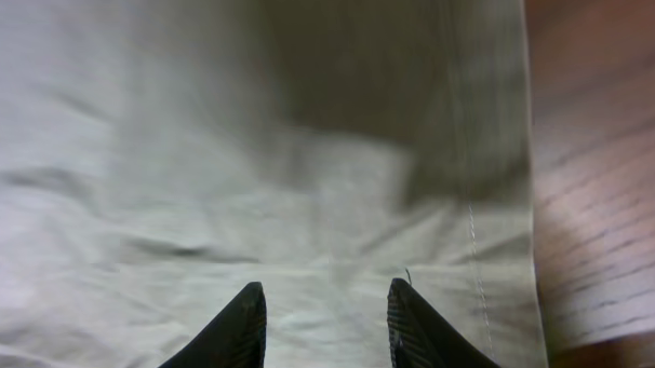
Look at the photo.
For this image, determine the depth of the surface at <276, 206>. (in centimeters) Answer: 12.1 cm
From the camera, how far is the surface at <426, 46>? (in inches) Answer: 3.3 in
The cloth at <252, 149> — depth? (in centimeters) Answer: 11.1 cm
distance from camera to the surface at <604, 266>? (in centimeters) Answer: 10.6 cm
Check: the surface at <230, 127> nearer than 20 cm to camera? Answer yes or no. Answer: yes
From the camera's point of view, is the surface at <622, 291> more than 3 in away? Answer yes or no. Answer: yes
